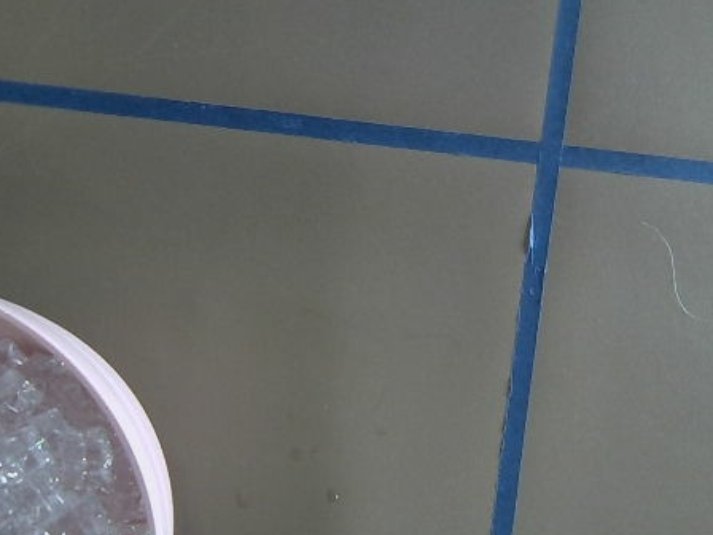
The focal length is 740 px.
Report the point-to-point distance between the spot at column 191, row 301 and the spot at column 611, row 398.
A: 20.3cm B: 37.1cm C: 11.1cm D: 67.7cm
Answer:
A
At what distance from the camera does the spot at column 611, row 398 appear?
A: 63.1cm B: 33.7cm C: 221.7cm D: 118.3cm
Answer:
B
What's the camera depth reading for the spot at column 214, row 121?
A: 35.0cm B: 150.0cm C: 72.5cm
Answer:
A
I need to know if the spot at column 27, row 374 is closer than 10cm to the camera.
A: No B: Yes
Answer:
A
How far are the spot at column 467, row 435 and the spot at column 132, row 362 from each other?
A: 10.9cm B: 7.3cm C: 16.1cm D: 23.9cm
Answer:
C
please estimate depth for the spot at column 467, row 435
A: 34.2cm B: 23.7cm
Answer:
A
